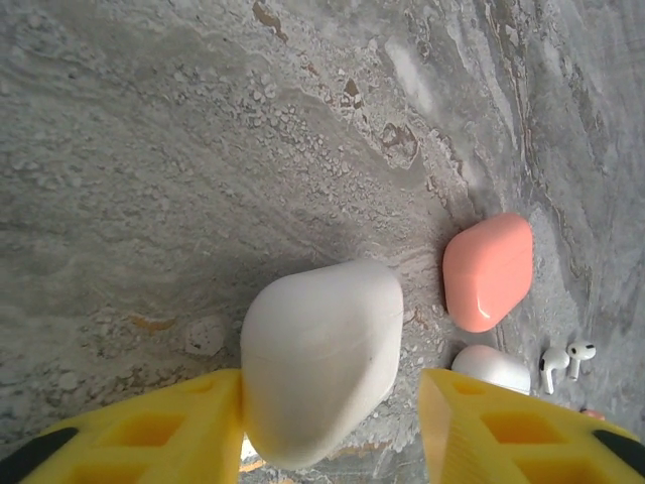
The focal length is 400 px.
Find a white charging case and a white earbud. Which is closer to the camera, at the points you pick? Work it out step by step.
White charging case: pixel (320, 332), depth ≈ 8.7 cm
White earbud: pixel (556, 358), depth ≈ 26.5 cm
Compare the depths: 8.7 < 26.5
Answer: white charging case
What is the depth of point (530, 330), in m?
0.252
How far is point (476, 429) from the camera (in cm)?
6.4
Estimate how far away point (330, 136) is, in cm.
12.0
